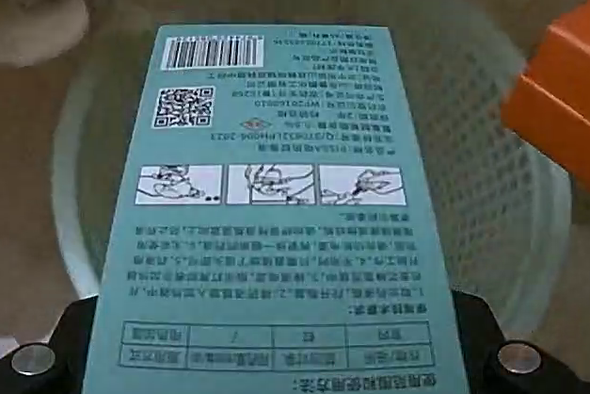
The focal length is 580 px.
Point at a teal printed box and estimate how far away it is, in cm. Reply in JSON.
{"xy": [272, 357], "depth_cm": 6.3}
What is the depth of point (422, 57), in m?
0.34
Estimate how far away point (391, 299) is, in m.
0.07
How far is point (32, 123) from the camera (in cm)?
49.0
